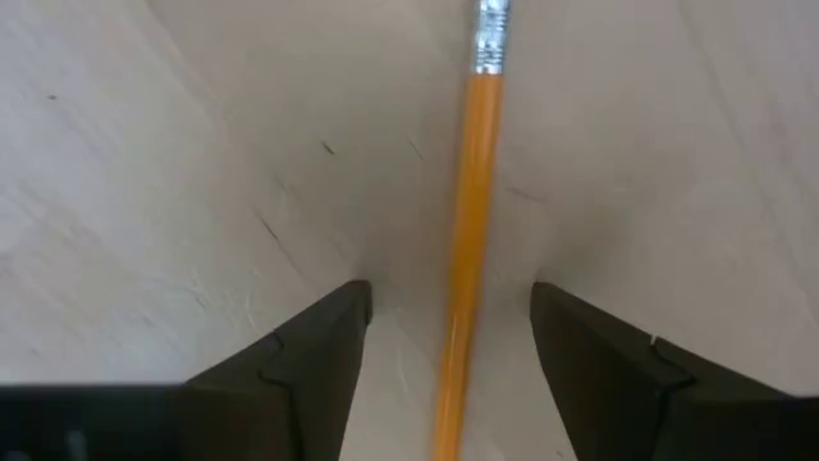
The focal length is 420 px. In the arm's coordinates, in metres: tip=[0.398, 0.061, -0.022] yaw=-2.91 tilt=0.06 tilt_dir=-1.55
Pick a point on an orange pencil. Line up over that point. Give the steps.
Orange pencil: at (467, 223)
Going straight down, the gripper lands at: (448, 298)
Error right in the picture ≈ 0.003 m
Error up in the picture ≈ 0.024 m
Picture right, in the arm's axes = (cos(yaw), sin(yaw)) = (cos(-2.91), sin(-2.91)) = (-0.973, -0.230)
Picture up, in the arm's axes = (-sin(yaw), cos(yaw)) = (0.230, -0.973)
Move = error right × picture right + error up × picture up = 0.003 × (-0.973, -0.230) + 0.024 × (0.230, -0.973) = (0.003, -0.024) m
Goal = tip + move = (0.398, 0.061) + (0.003, -0.024) = (0.401, 0.037) m
Distance to move = √(0.003² + (-0.024)²) = 0.024 m
Lined up already (within 0.02 m)? 0.024 ≥ 0.02, so no
